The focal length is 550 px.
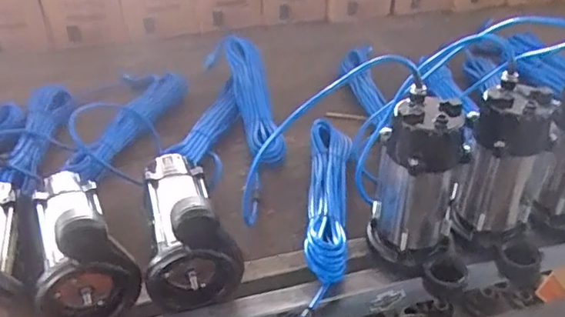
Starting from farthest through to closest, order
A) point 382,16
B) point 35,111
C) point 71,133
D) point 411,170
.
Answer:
1. point 382,16
2. point 35,111
3. point 71,133
4. point 411,170

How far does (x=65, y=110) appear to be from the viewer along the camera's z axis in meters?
1.021

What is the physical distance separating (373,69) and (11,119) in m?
0.689

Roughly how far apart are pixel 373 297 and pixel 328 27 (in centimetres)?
87.5

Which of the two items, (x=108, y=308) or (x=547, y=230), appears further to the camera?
(x=547, y=230)

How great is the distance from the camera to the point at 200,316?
709mm

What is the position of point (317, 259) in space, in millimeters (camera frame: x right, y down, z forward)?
(47, 136, 738)

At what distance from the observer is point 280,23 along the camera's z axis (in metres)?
1.458

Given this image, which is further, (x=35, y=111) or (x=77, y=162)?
(x=35, y=111)

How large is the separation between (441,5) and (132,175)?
989 mm

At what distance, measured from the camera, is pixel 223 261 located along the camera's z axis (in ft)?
2.270

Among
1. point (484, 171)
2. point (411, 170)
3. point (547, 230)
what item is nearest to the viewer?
point (411, 170)

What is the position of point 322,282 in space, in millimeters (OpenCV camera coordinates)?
(53, 167, 738)

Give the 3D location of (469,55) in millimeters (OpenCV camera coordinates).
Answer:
(400, -219, 1173)

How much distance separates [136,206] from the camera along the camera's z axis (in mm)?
884

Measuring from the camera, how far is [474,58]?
1177 millimetres

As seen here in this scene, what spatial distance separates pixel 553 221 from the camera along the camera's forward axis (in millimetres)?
824

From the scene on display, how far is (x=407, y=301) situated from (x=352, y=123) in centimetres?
39.7

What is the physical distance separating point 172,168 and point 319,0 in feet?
2.567

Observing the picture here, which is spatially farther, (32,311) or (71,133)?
(71,133)

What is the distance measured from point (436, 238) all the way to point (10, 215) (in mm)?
587

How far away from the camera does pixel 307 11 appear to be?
1440 millimetres

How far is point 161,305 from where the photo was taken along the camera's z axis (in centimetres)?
72.2
